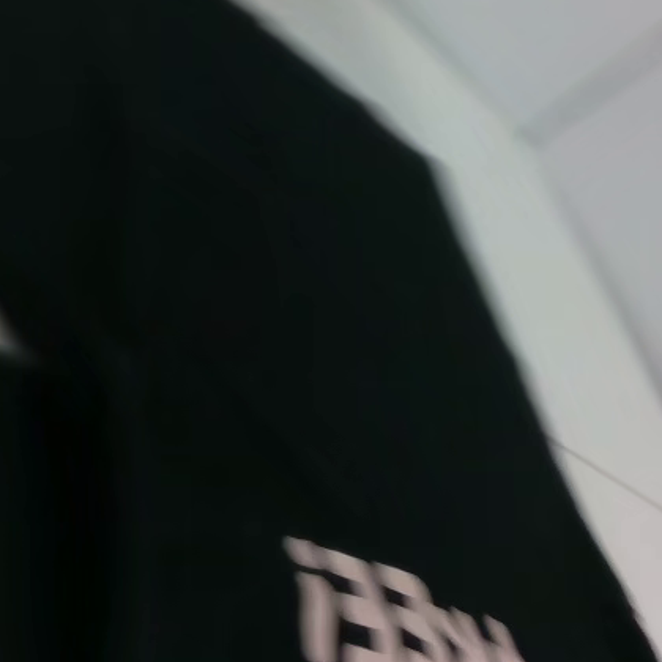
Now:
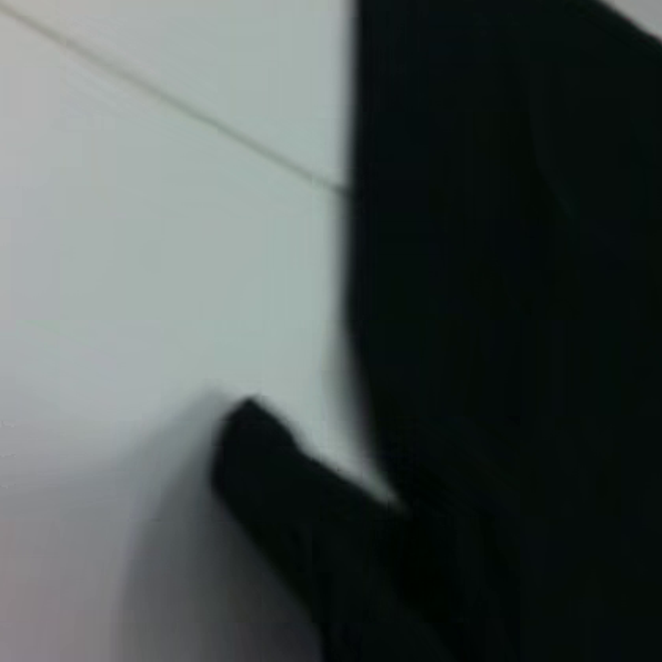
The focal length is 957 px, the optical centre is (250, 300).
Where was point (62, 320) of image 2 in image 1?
out of view
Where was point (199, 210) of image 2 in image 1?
out of view
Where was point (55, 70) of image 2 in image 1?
out of view
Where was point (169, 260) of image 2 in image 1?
out of view
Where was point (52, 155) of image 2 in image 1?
out of view
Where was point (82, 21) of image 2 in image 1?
out of view
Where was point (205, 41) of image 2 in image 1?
out of view
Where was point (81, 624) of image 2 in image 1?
out of view
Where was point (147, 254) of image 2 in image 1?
out of view
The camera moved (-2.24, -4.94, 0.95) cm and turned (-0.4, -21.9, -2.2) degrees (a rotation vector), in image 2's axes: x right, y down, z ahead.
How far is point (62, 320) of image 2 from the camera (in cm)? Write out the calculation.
In image 1: out of view, so can't triangulate
Depth by eye ≈ 27.7 cm
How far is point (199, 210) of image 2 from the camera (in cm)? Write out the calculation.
In image 1: out of view, so can't triangulate
Depth by eye ≈ 32.9 cm
